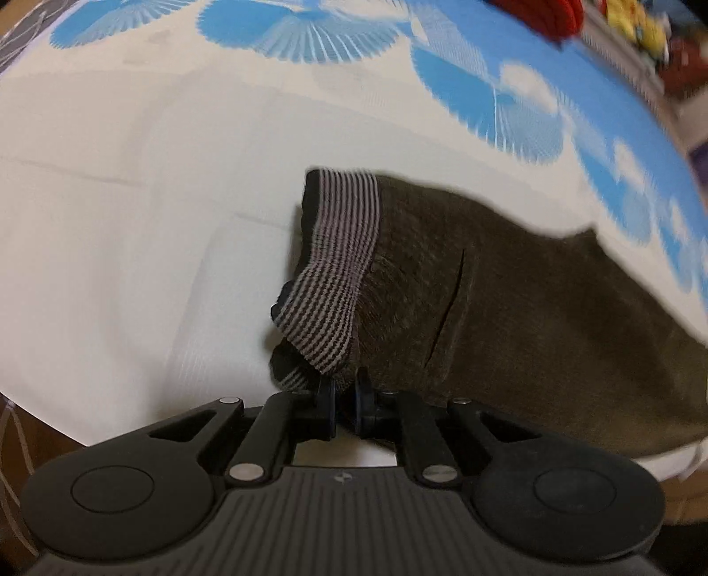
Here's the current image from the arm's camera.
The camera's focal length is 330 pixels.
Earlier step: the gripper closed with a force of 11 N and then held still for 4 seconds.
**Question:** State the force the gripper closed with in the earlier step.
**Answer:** 11 N

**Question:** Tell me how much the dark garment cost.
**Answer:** The photo can't show what the garment cost.

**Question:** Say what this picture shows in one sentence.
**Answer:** A black gripper is at the edge of a dark garment with a striped band, which is lying on a white and blue patterned cover.

**Question:** whats closer to the camera pixel (479, 70) or pixel (159, 113)
**Answer:** The nearer one is pixel (159, 113).

**Question:** Say which is more distant from the camera: the blue fan-patterned cover @ (487, 80) or pixel (290, 46).
**Answer:** My answer is the blue fan-patterned cover @ (487, 80).

**Question:** am i right that the bed @ (133, 231) is further from camera than pixel (581, 78)
**Answer:** No

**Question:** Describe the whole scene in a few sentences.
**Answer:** A dark brownish garment with a striped ribbed band lies on a white surface decorated with blue fan-like shapes. A black two-fingered gripper reaches in from the bottom, with its fingertips at the garment's edge. Blurry red and multicoloured items sit near the top right.

**Question:** Based on this photo, what's the distance between the bed @ (133, 231) and the blue fan-patterned cover @ (487, 80) (centimeters)? Round it.
**Answer:** Best guess: 48 centimeters.

